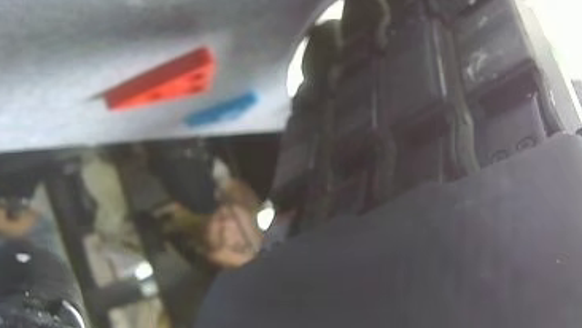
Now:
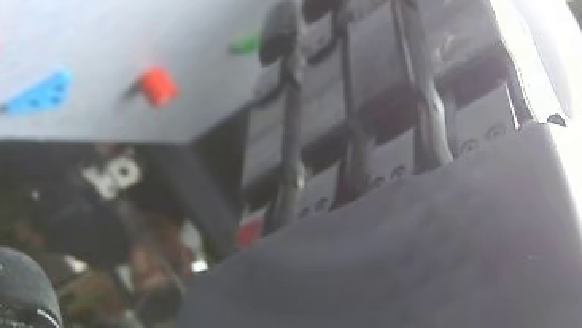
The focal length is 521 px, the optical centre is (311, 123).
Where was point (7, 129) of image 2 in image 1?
[177, 132]
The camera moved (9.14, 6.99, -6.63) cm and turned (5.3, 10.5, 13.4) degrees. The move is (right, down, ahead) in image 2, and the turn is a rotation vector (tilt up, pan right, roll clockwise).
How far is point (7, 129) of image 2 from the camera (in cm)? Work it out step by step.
Same point in image 1: (177, 132)
Lens distortion: small
With the camera's turn undone = (177, 132) rotated by (-5.3, -10.5, -13.4) degrees = (80, 227)
Shift in y = 227 - 129 = 98 px
Pixels from centre = 227 - 123 = 104 px
Depth = (focal length * move down - pixels from centre * move ahead) / shift = (521 * 6.99 - 104 * (-6.63)) / 98 = (3641.79 - (-689.52)) / 98 = 4331.31 / 98 = 44.2 cm
